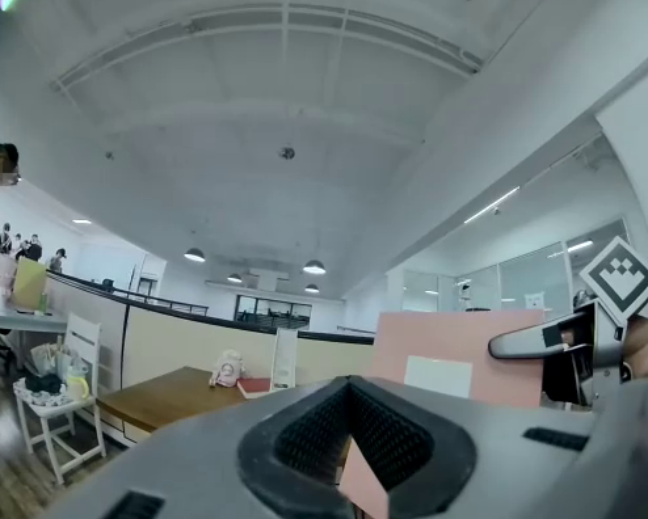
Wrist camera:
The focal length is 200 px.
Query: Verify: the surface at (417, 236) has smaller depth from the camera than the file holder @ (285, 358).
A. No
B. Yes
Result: A
